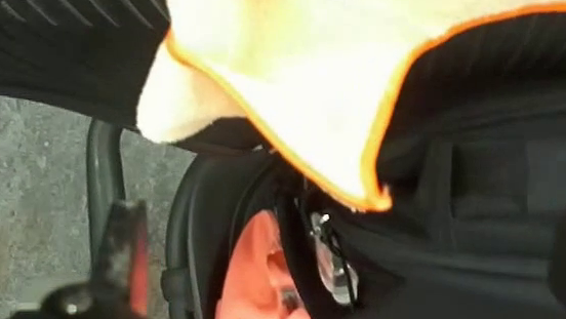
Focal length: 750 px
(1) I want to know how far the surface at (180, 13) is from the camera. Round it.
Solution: It's roughly 22cm from the lens.
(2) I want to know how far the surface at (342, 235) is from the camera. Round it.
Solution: It's roughly 38cm from the lens.
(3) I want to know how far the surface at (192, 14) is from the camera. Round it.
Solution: It's roughly 22cm from the lens.
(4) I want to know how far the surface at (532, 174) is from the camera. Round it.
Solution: It's roughly 31cm from the lens.
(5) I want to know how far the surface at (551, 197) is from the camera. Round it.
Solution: It's roughly 31cm from the lens.
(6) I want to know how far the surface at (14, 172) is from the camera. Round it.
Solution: It's roughly 131cm from the lens.
